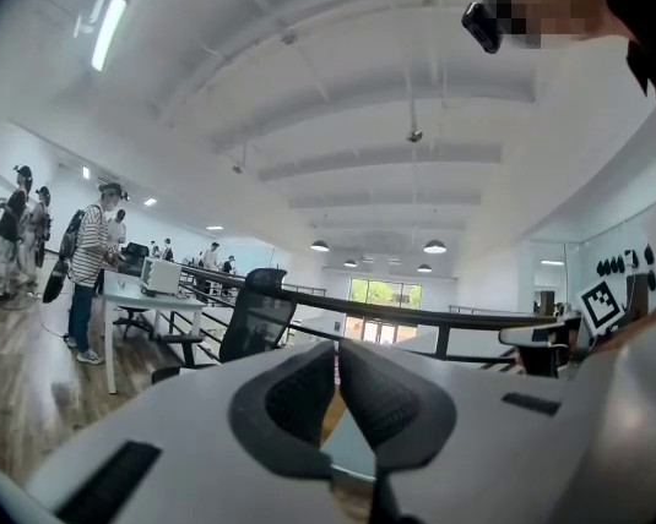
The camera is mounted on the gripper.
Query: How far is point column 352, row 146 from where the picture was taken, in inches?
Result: Roughly 122.9 inches.
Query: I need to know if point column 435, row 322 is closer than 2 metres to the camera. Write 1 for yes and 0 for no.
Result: 1
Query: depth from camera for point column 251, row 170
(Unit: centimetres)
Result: Roughly 423.5 centimetres.
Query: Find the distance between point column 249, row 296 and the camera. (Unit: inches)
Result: Roughly 45.4 inches.
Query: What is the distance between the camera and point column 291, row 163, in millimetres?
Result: Roughly 3883 millimetres.
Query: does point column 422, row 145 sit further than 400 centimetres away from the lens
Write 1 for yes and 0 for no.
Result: 0
